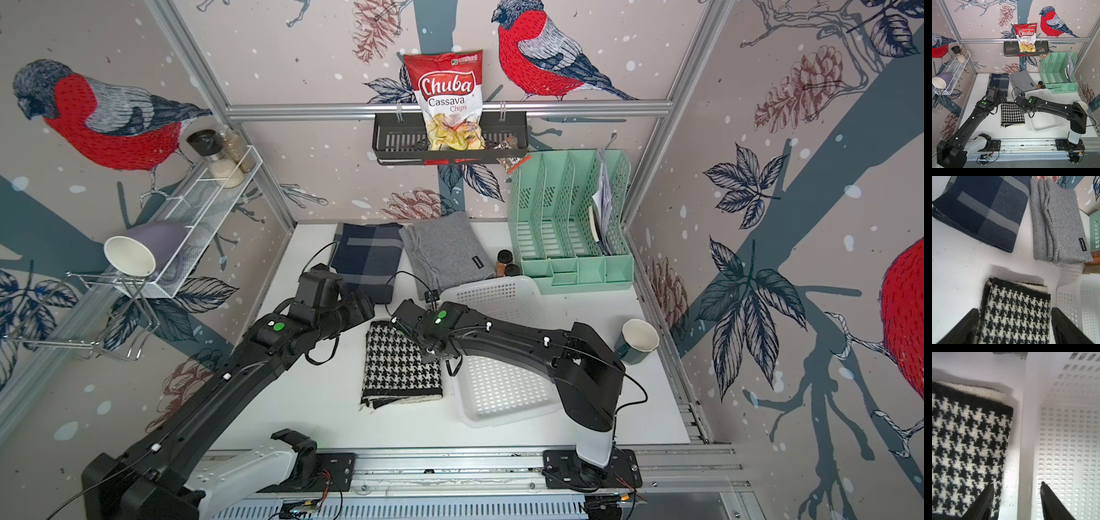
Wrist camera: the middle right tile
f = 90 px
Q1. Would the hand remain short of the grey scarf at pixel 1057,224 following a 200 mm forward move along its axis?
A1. Yes.

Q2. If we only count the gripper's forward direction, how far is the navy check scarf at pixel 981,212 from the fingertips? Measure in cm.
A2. 22.5 cm.

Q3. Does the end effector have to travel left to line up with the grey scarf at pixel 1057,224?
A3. No.

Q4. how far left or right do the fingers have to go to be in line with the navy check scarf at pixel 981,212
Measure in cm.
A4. Left 9.4 cm.

